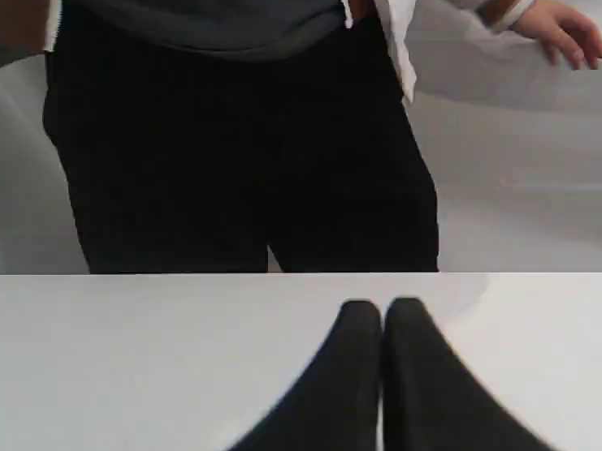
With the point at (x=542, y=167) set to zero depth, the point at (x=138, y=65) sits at -48.1 cm.
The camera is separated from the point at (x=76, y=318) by 66.1 cm.
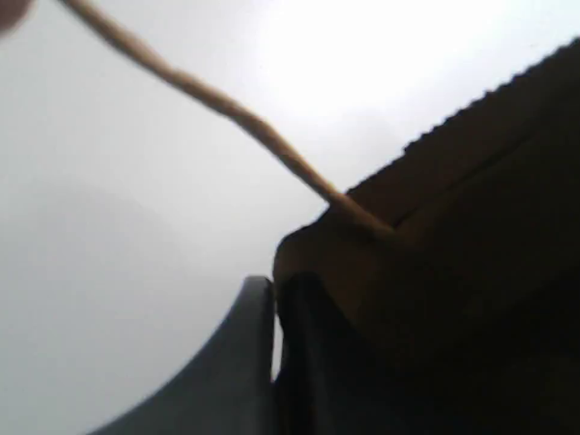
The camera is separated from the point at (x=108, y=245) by 27.9 cm.
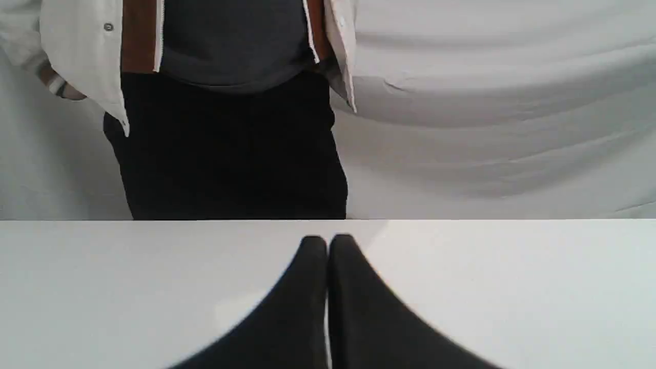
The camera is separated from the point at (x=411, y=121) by 115.6 cm.
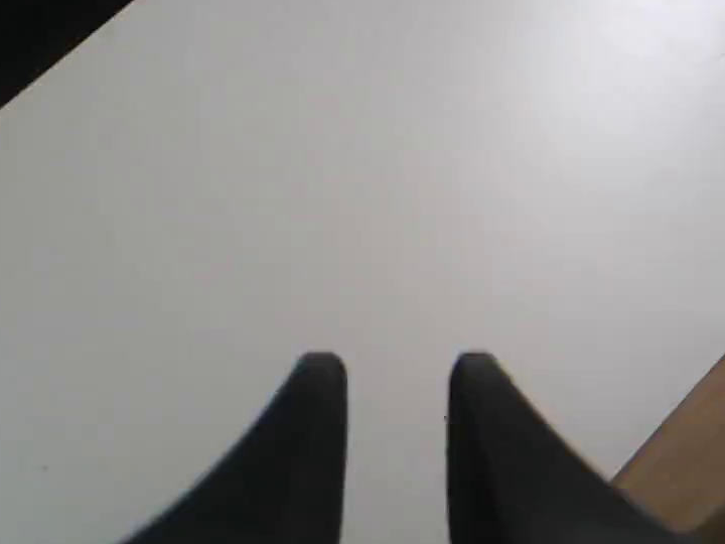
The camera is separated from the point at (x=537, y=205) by 50.0 cm.
